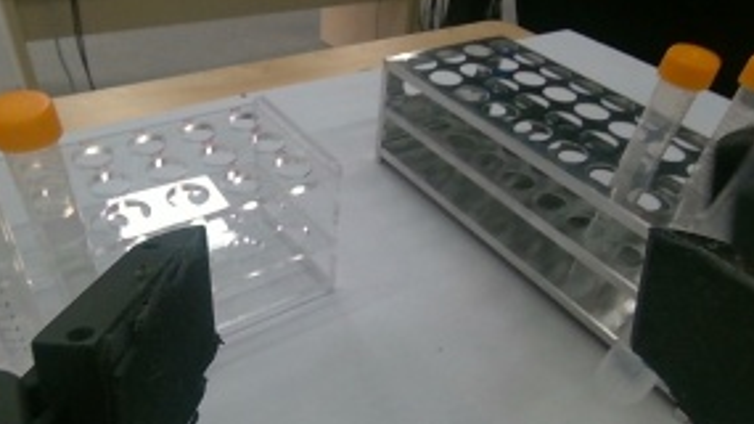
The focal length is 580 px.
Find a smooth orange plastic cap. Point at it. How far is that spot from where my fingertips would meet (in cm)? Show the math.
Where the fingertips would meet: at (413, 290), depth ≈ 11.4 cm
Smooth orange plastic cap: at (689, 62), depth ≈ 23.0 cm
Forward = object depth - fingertip depth = 23.0 - 11.4 = 11.6 cm
Right of the fingertips ≈ 12.1 cm
Down from the fingertips ≈ -8.4 cm
Total distance = sqrt(forward^2 + right^2 + down^2) = sqrt(11.6^2 + 12.1^2 + (-8.4)^2) = 18.7 cm
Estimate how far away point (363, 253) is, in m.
0.323
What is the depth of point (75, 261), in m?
0.208
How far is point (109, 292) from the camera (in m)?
0.073
